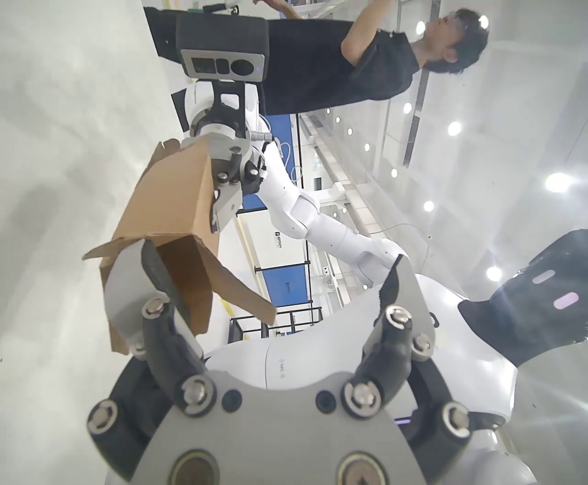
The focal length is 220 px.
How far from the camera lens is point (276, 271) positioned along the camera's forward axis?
13.549ft

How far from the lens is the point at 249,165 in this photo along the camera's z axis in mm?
211

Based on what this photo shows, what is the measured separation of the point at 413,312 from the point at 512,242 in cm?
430.9

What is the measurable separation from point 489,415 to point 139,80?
0.84m

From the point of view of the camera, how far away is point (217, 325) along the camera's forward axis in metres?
2.30

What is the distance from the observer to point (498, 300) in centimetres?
39.4

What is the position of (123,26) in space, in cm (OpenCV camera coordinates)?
(-28.4, -39.9, 35.5)

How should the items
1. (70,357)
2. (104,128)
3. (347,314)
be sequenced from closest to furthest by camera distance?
(70,357), (104,128), (347,314)

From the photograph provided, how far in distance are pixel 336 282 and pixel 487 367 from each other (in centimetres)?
508.5

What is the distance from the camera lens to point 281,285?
14.005 feet

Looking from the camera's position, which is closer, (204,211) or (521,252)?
(204,211)

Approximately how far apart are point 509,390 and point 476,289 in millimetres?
4471

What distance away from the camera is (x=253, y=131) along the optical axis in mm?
283

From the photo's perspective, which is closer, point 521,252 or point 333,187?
point 521,252

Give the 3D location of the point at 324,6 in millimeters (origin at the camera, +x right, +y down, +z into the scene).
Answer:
(907, -4937, 4154)

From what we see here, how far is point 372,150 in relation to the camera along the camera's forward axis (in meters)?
5.36

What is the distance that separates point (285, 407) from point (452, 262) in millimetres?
5079

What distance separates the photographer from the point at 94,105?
289 millimetres

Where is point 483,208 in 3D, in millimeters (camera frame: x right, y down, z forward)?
(3127, -587, 3208)

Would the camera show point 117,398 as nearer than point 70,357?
Yes

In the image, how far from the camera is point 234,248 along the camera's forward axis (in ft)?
10.90

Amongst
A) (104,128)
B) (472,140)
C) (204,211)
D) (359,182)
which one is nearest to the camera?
(204,211)

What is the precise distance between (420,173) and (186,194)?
16.945ft
